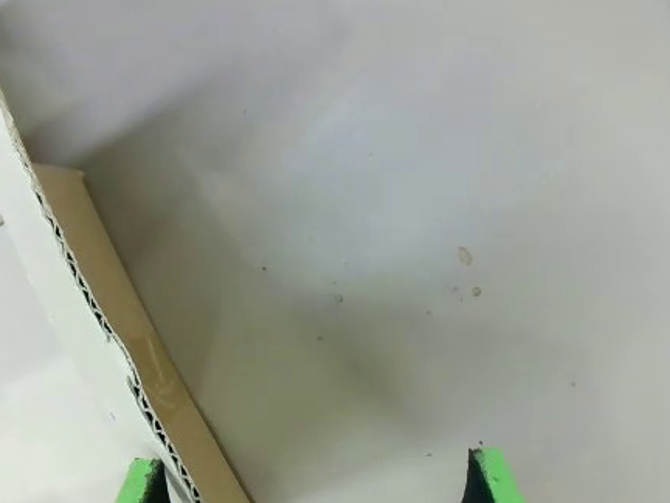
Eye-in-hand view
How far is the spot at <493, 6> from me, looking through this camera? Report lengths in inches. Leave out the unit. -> 12.2
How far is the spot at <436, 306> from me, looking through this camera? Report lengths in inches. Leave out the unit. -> 12.7
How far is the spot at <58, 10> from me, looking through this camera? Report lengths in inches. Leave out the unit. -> 12.3
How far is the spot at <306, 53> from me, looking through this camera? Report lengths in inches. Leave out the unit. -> 12.3
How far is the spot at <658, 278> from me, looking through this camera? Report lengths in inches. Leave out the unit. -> 12.5
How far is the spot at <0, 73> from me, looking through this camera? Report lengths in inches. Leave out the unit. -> 12.5
